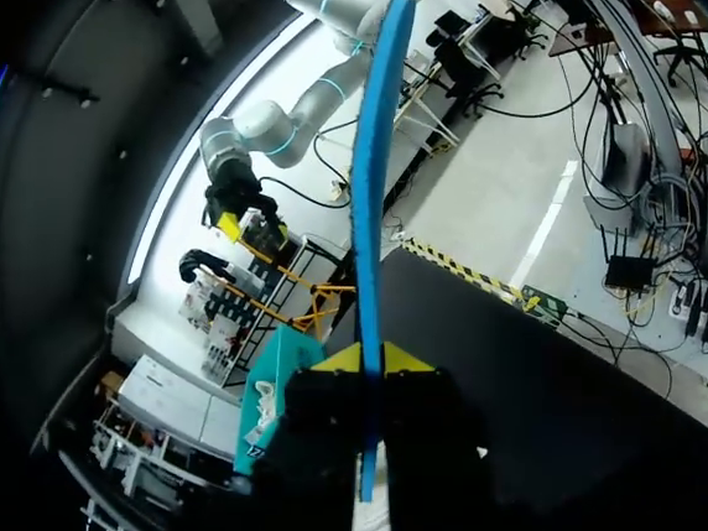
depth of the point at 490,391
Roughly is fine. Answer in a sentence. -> I'd estimate 0.3 metres.
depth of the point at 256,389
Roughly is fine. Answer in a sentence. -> I'd estimate 0.8 metres.
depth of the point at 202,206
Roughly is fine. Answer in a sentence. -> I'd estimate 2.9 metres.
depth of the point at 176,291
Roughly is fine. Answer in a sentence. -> I'd estimate 3.1 metres.
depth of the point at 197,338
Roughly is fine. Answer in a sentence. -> I'd estimate 3.4 metres.
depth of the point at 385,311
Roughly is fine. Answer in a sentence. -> I'd estimate 0.6 metres.
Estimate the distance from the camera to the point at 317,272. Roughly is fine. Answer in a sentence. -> The camera is 3.4 metres from the point at 317,272.
